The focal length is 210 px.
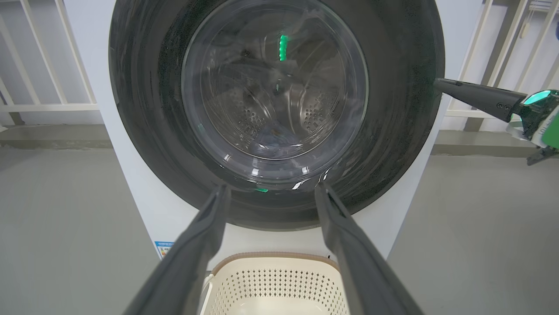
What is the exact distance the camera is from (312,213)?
388 mm

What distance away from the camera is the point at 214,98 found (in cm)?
36.0

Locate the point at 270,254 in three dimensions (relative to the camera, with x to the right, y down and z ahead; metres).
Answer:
(-0.020, 0.218, 0.458)

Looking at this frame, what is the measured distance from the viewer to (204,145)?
0.38 m

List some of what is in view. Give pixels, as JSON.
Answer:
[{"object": "clothes", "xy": [274, 141]}]

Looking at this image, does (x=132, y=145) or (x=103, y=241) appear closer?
(x=132, y=145)

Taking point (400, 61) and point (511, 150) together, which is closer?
point (400, 61)

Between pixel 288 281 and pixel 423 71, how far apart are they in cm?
47.7

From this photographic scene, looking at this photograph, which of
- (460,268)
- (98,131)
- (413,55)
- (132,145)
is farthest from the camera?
(98,131)

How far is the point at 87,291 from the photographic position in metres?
0.50

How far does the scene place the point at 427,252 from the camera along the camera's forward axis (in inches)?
23.89

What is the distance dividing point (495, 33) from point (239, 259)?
1.57 metres

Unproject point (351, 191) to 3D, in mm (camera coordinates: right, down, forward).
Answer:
(126, 65, 366)

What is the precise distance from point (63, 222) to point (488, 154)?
81.15 inches

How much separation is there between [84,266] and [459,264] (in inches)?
41.07

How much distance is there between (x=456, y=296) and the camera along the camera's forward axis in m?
0.49

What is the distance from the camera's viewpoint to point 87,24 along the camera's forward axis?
0.27m

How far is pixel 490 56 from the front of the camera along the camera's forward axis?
41.95 inches
